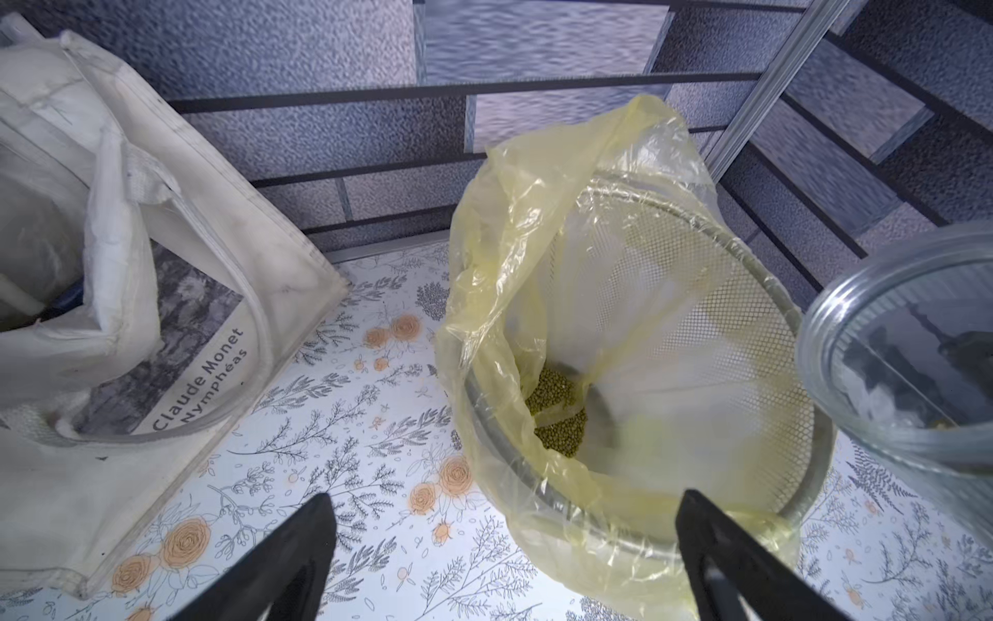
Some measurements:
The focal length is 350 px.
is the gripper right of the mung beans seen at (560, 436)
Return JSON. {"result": false}
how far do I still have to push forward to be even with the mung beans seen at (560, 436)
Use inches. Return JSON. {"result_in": 9.7}
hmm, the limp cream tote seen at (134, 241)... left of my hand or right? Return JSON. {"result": "left"}
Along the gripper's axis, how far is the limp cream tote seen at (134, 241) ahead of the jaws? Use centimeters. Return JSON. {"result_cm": 18.6}
